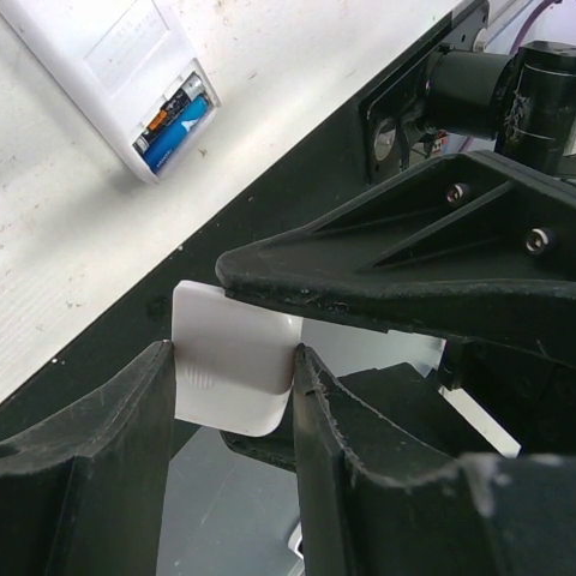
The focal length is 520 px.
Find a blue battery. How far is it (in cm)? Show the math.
Location: (168, 141)
Opposite edges: (148, 165), (206, 96)
Apparent size = √((206 − 148)² + (165 − 96)²) = 90 px
Real size ≈ 4.3 cm
Distance = focal length × real size / apparent size = 520 × 4.3 / 90 = 24.8 cm
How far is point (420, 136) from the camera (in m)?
0.44
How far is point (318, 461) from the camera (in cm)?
8.0
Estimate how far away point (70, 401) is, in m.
0.26
